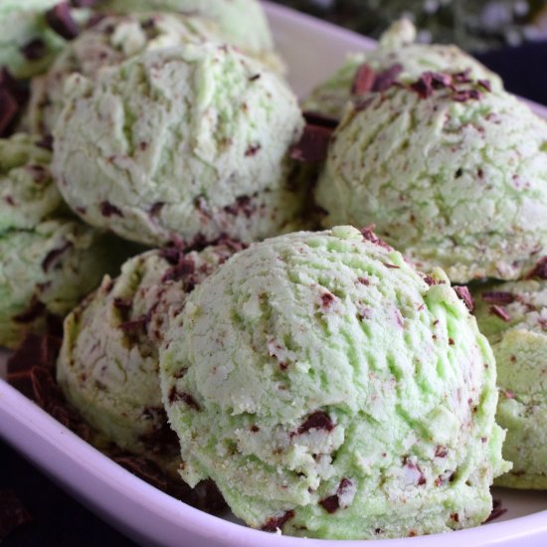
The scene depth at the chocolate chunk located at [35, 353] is 0.248 meters.
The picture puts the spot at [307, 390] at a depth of 0.201 meters.
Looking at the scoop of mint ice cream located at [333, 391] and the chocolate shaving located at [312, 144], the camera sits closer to the scoop of mint ice cream.
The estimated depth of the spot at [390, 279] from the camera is 0.211 meters.
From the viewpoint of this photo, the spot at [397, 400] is 0.203 meters away.
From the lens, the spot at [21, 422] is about 0.218 meters away.
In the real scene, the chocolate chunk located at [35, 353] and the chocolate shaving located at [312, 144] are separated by 0.066 meters, point to point.
